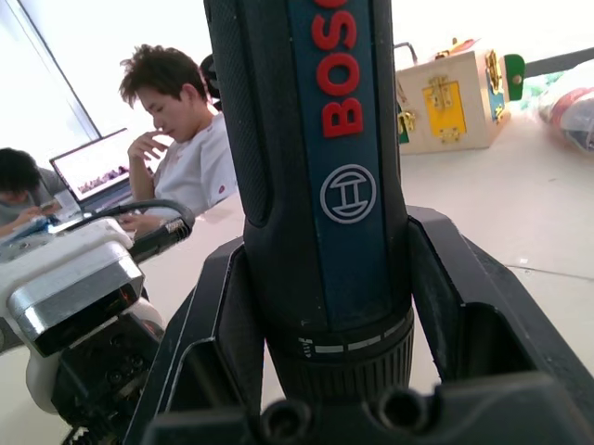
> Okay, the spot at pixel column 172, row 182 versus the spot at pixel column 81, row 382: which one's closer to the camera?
the spot at pixel column 81, row 382
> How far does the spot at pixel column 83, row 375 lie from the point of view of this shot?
13.6 cm
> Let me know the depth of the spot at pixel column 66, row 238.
11.8 cm
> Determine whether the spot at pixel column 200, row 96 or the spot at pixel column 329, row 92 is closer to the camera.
the spot at pixel column 329, row 92
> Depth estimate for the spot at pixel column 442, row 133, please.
52.3 cm
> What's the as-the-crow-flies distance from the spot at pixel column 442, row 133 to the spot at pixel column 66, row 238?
51.3 cm
